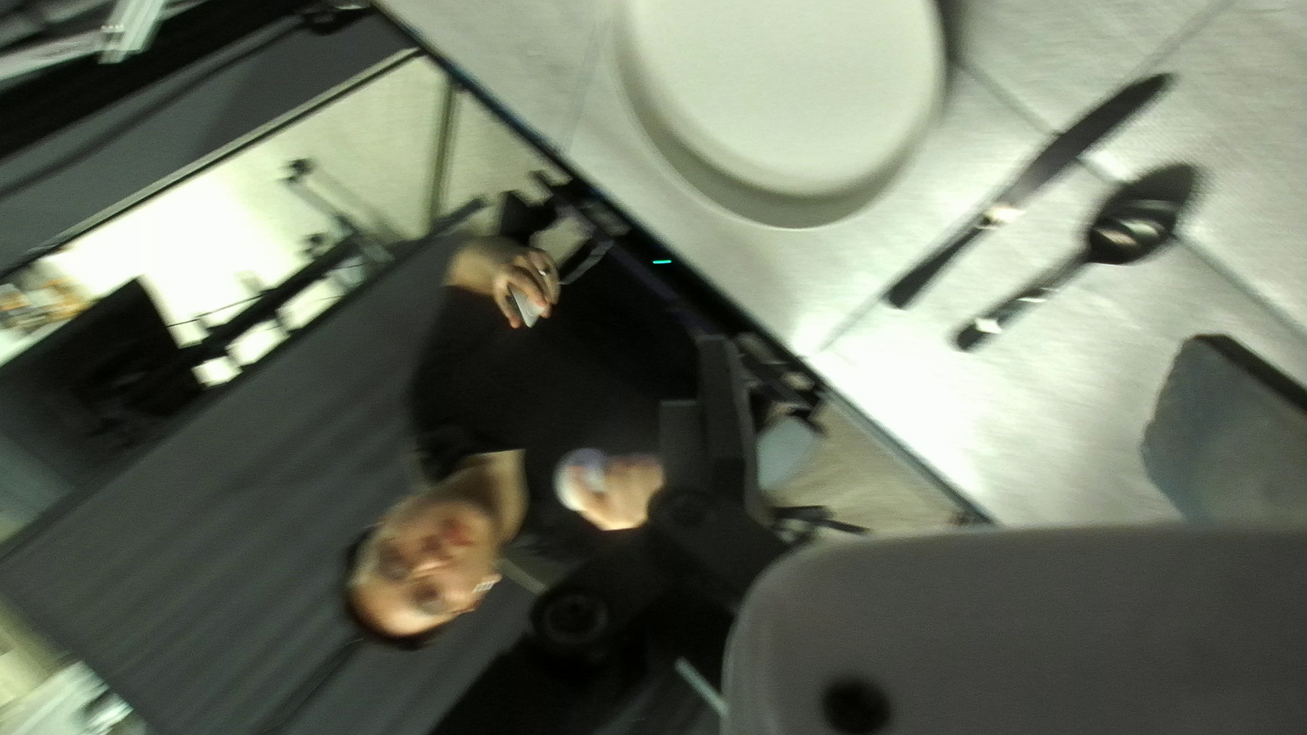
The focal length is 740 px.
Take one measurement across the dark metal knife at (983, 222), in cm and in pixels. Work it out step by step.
Real span ≈ 23.4 cm
Edges: (890, 304), (1151, 76)
Span in pixels = sqrt((1151 - 890)^2 + (304 - 76)^2) = 347 px
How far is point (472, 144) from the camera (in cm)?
206.7
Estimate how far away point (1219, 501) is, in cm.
13.3
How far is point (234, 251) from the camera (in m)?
2.876
